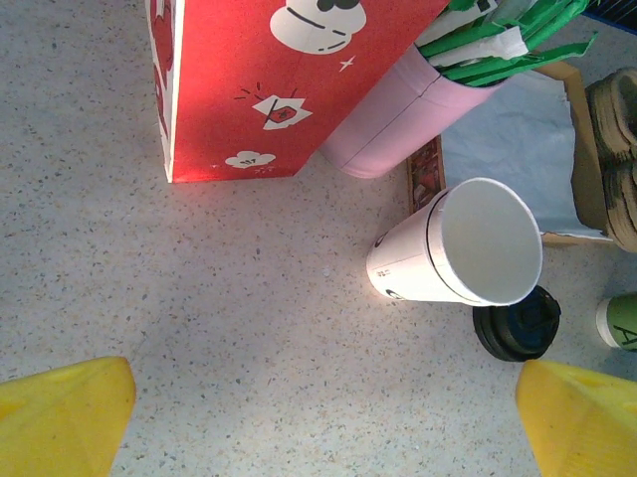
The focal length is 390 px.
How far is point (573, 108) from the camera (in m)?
0.459
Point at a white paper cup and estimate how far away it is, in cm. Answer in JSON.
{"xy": [470, 248], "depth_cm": 25.6}
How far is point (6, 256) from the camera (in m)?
0.267
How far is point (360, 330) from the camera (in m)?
0.347
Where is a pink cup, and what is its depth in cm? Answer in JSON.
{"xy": [414, 103], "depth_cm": 26.3}
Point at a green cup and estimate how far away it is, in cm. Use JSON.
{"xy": [618, 310], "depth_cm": 43.0}
